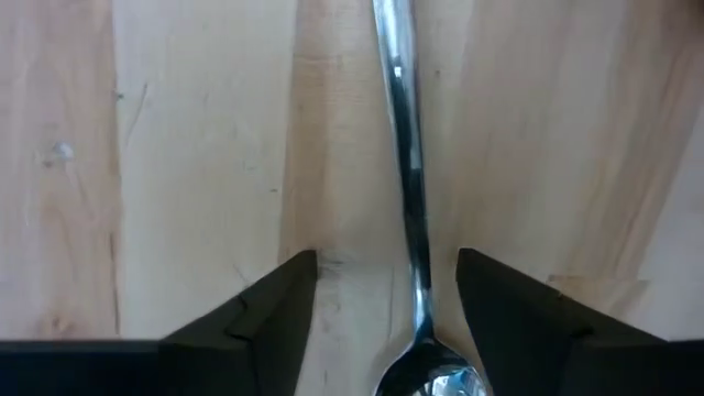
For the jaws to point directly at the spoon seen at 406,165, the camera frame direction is up.
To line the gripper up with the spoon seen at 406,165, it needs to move 4 mm right.
